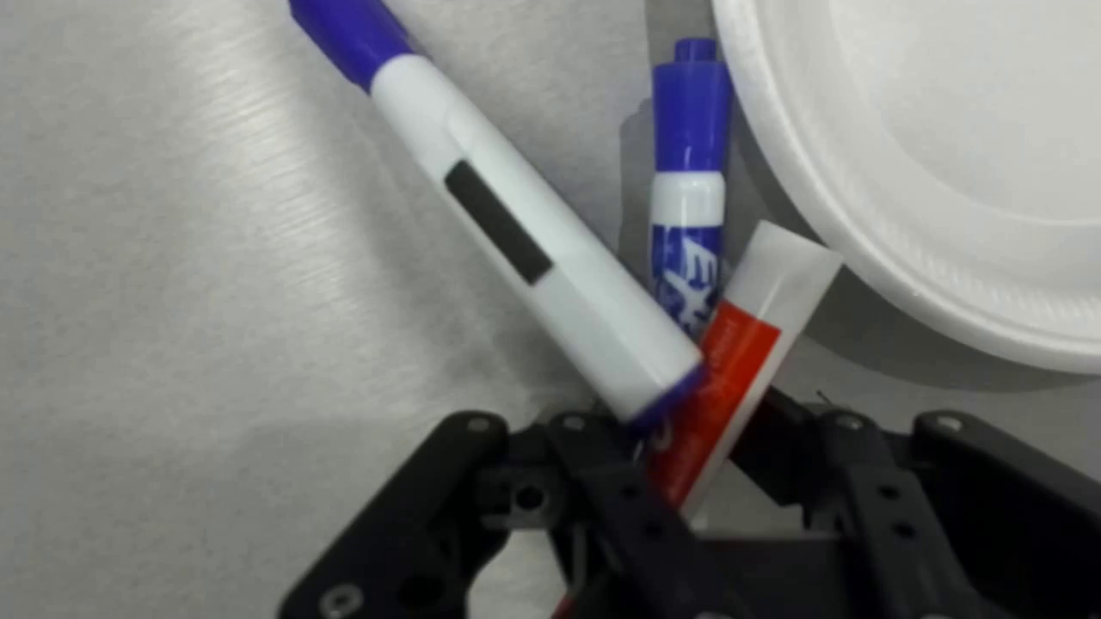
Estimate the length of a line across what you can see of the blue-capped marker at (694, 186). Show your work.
Real size ≈ 1.6 cm
Endpoints: (652, 186), (725, 187)
Size in pixels = √((725 − 652)² + (187 − 186)²) = 73 px
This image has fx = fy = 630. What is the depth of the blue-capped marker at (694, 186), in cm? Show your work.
Depth = focal length × real size ÷ size in pixels = 630 × 1.6 ÷ 73 = 13.8 cm
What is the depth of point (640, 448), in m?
0.118
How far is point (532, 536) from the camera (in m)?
0.124
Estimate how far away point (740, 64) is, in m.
0.137
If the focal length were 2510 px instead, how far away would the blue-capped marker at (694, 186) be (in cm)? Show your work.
Depth = focal length × real size ÷ size in pixels = 2510 × 1.6 ÷ 73 = 55.0 cm
